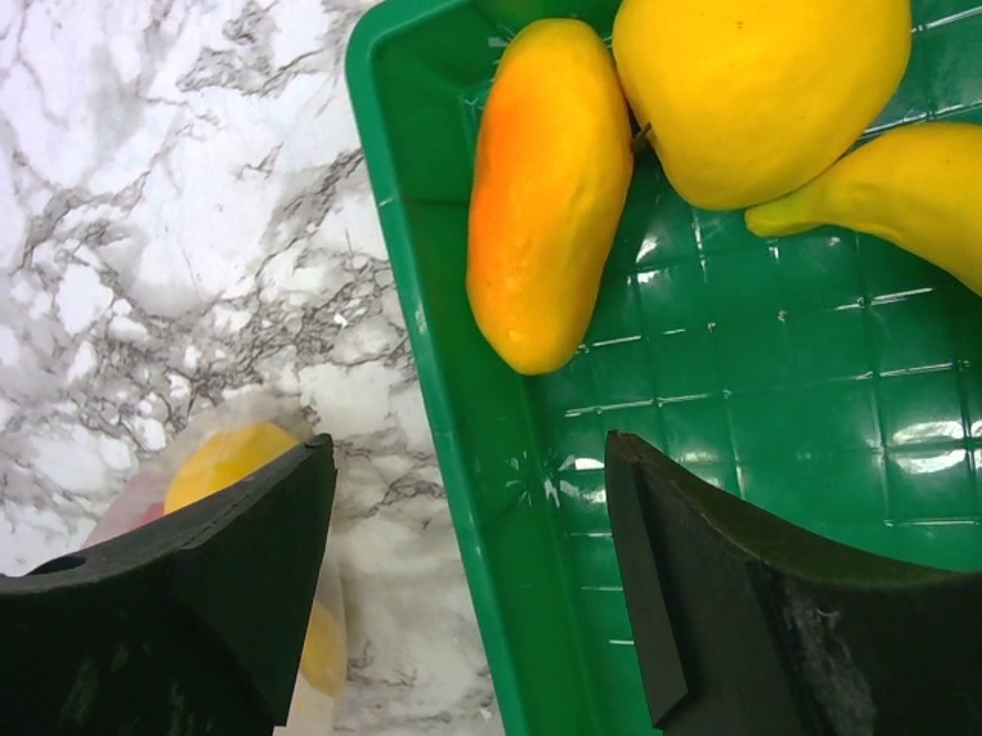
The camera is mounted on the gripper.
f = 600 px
(1) from the fingertips to the banana, what's the x, y, z offset in centimeters? axes are x forward, y left, z up.
Solution: (0.2, -11.1, 6.7)
